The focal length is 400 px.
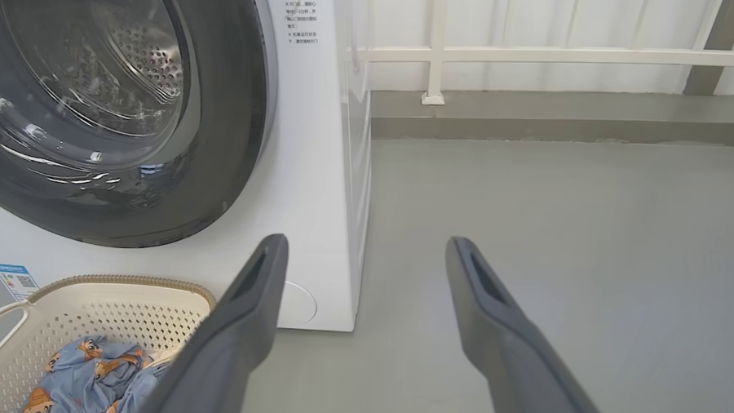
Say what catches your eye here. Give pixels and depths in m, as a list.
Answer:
- low kerb (608, 116): 1.173 m
- white railing (567, 56): 1.171 m

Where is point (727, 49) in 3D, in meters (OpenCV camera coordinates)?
(1.037, -0.451, 1.132)

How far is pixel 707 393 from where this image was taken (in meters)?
0.556

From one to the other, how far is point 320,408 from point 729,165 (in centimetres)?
117.1

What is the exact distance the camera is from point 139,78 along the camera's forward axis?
459 millimetres

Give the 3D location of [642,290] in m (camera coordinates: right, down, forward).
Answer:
(0.470, 0.142, 0.710)

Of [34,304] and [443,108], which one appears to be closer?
[34,304]

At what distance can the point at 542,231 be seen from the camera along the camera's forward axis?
33.32 inches

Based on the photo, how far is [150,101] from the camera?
1.546ft

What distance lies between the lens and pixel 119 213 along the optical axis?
474mm

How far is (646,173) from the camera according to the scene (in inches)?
40.15

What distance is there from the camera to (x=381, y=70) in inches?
50.29

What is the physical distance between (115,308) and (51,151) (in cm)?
24.9

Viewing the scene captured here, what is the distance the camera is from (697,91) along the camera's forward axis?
1282 millimetres

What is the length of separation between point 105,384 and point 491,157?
0.970 metres

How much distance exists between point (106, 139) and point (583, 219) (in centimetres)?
88.5

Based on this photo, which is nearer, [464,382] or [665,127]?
[464,382]

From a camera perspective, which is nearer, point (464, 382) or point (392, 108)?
point (464, 382)
